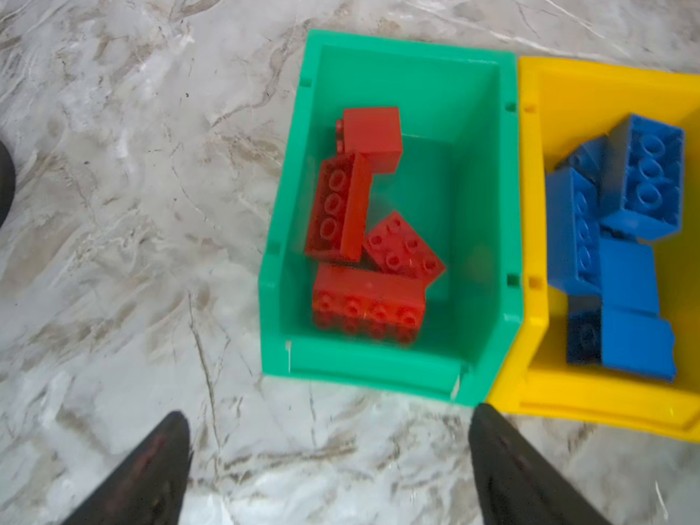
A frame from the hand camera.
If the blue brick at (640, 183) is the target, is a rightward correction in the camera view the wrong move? no
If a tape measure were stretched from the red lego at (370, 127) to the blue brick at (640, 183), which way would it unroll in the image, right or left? right
